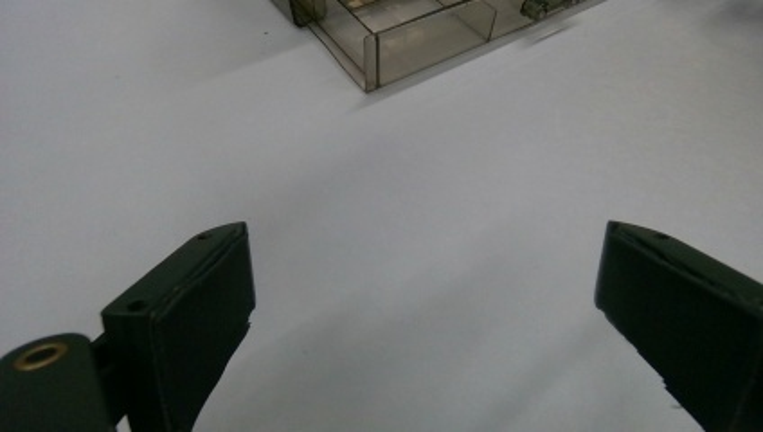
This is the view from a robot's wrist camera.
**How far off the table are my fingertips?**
About 3.0 cm.

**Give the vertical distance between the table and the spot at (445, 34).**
About 1.7 cm.

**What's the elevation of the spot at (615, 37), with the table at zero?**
About 0.0 cm.

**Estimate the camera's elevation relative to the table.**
About 12.9 cm.

